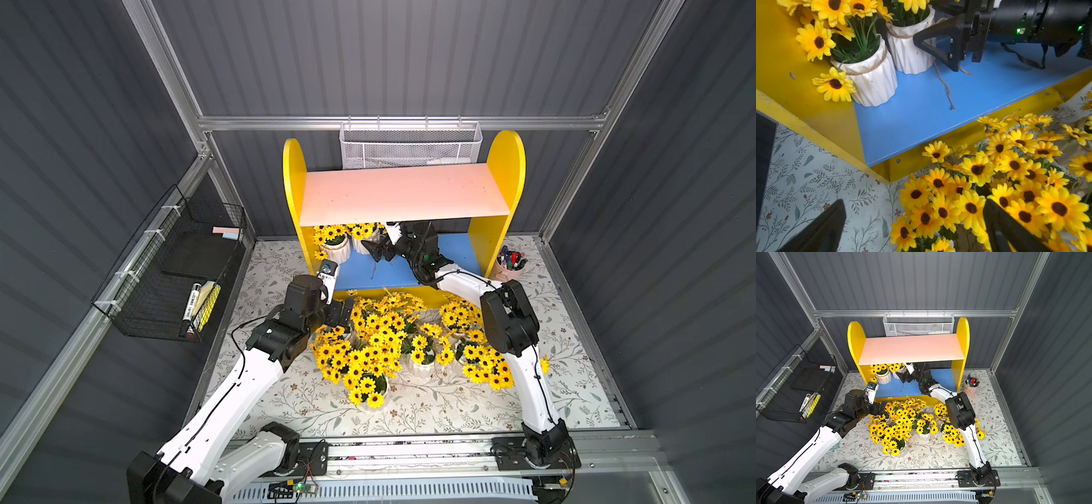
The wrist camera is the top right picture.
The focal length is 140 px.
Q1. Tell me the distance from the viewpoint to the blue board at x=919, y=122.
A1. 23.0 cm.

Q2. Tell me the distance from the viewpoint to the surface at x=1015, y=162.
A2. 19.8 cm.

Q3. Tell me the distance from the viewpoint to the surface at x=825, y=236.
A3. 7.2 cm.

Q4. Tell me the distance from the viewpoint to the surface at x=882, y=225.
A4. 28.4 cm.

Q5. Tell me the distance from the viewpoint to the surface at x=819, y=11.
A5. 11.4 cm.

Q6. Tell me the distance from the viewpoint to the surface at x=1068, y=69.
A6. 26.5 cm.

